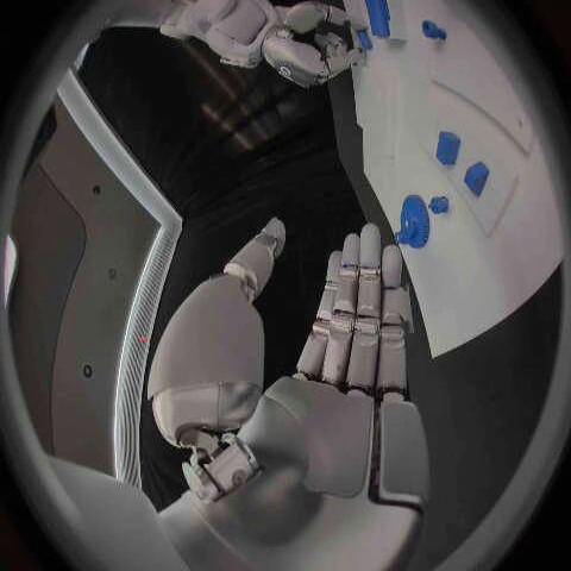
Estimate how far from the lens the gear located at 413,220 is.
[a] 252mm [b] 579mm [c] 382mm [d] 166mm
d

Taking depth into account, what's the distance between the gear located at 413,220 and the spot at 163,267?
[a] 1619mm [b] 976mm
a

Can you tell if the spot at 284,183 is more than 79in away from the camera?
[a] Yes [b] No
b

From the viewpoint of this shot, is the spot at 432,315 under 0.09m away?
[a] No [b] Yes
a

